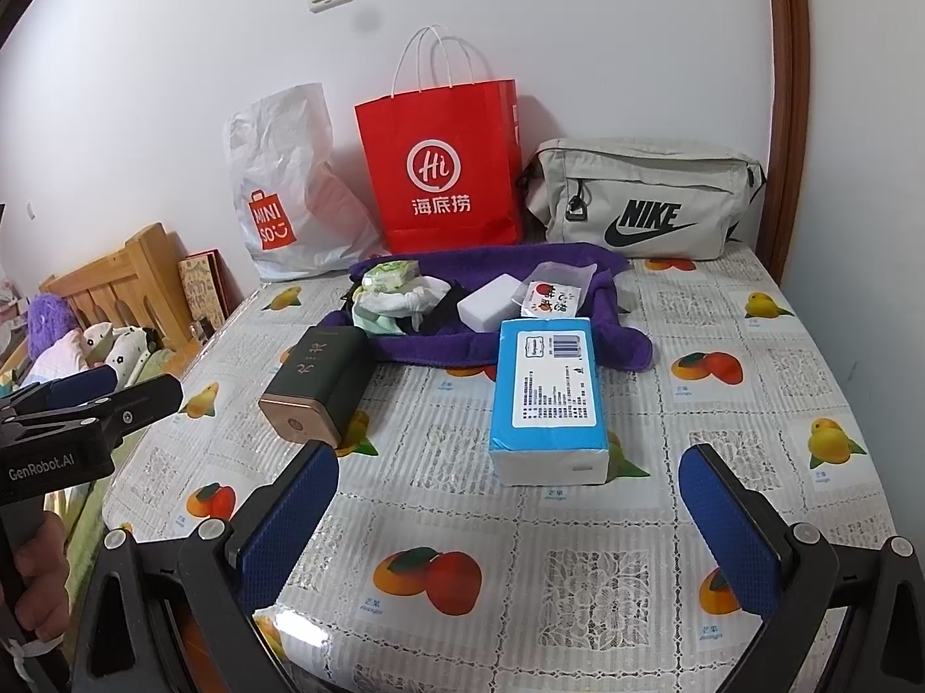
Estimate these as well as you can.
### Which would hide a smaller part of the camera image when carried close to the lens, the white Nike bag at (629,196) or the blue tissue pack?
the blue tissue pack

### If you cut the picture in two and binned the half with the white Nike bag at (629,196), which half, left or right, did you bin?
right

